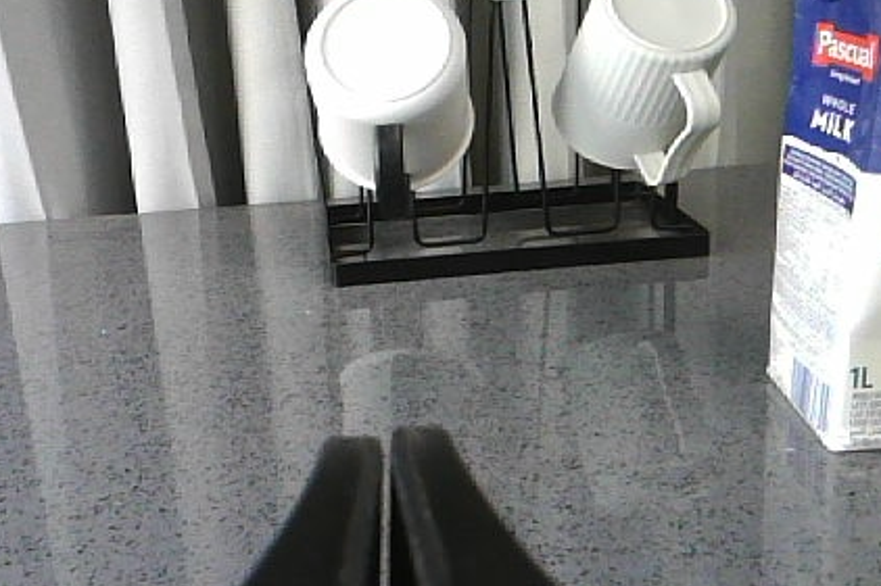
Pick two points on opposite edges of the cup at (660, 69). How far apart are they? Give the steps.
Physical size ≈ 8.3 cm
Edge pixels: (576, 35), (715, 92)
Size in pixels = √((715 − 576)² + (92 − 35)²) = 150 px
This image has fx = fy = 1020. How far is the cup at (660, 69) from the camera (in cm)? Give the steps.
Depth = focal length × physical size ÷ size in pixels = 1020 × 8.3 ÷ 150 = 56.4 cm
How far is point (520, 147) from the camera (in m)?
0.762
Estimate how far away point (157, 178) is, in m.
0.757
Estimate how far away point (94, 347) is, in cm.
52.2
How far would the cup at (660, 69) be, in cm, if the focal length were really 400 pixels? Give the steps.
Depth = focal length × physical size ÷ size in pixels = 400 × 8.3 ÷ 150 = 22.1 cm
